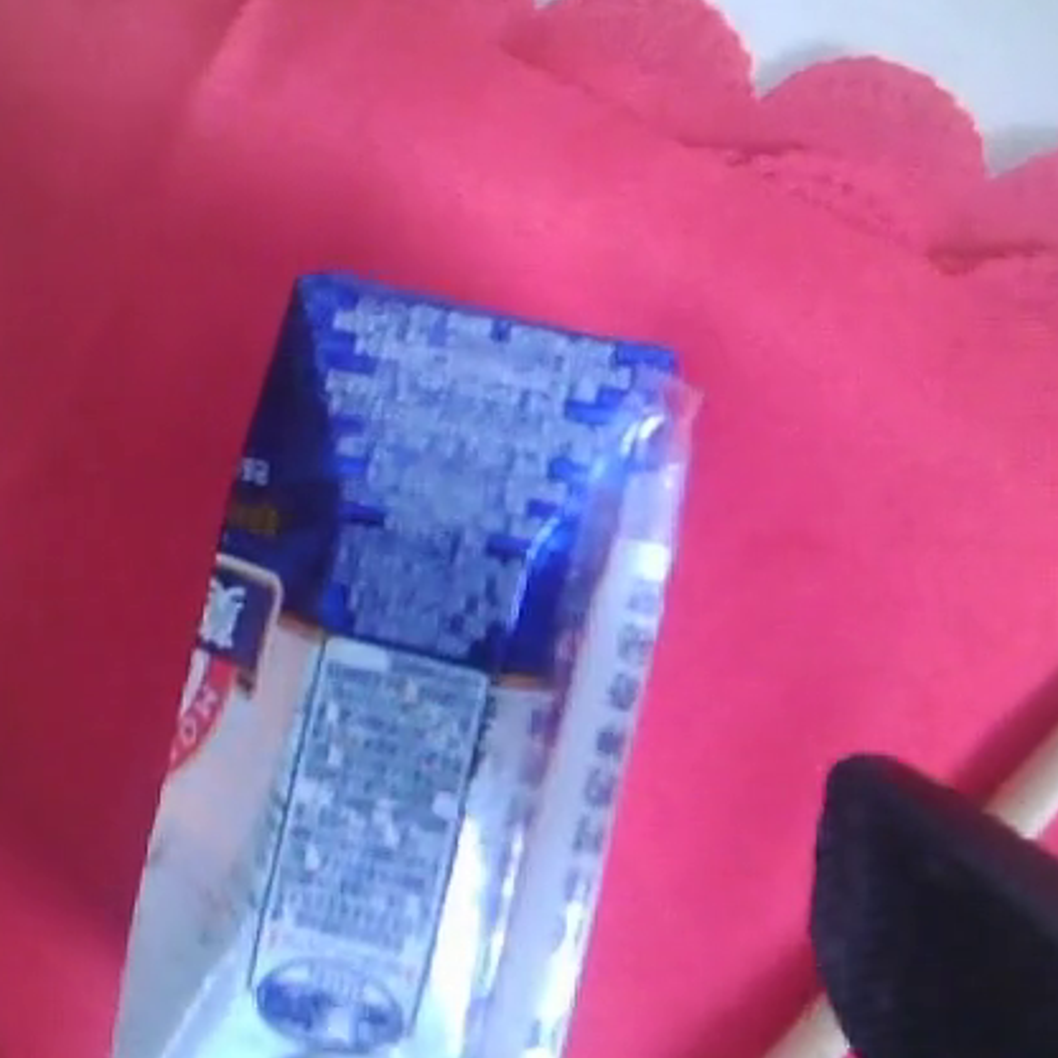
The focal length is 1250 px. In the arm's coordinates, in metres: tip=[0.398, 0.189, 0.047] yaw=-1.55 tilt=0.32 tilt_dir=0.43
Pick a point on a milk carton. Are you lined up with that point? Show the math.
Milk carton: at (420, 715)
Where the gripper would land: (391, 824)
Offset right in the picture ~ 0.003 m
Offset up in the picture ~ 0.011 m
Picture right, in the arm's axes = (cos(yaw), sin(yaw)) = (cos(-1.55), sin(-1.55)) = (0.021, -1.000)
Picture up, in the arm's axes = (-sin(yaw), cos(yaw)) = (1.000, 0.021)
Move = offset right * picture right + offset up * picture up = 0.003 * (0.021, -1.000) + 0.011 * (1.000, 0.021) = (0.011, -0.003) m
Goal = tip + move = (0.398, 0.189) + (0.011, -0.003) = (0.409, 0.186) m
Distance to move = sqrt(0.011**2 + (-0.003)**2) = 0.011 m
Lined up (within 0.02 m)? 0.011 < 0.02, so yes
